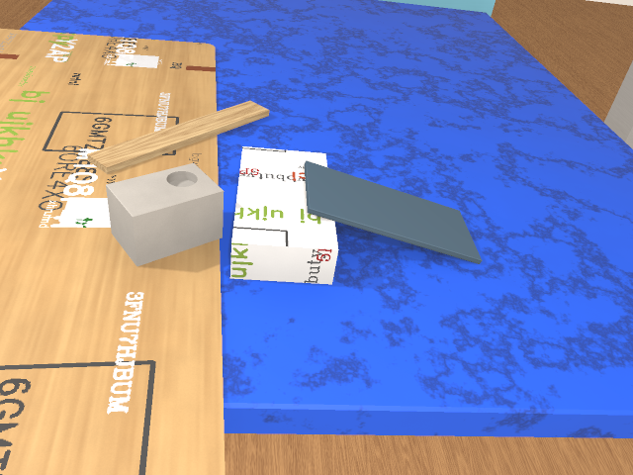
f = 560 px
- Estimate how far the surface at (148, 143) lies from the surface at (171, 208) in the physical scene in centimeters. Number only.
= 15.4
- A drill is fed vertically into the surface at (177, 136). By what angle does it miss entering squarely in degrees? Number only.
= 1
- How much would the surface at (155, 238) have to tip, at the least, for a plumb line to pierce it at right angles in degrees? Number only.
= 90
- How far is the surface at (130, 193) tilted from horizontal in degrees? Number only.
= 0
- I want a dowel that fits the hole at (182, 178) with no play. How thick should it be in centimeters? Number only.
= 2.1
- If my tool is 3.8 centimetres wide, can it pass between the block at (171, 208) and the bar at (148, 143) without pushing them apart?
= yes
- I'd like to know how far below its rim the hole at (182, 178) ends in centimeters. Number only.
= 0.7
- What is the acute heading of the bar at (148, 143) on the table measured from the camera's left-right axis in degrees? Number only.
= 50
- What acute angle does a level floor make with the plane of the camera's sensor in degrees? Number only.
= 53
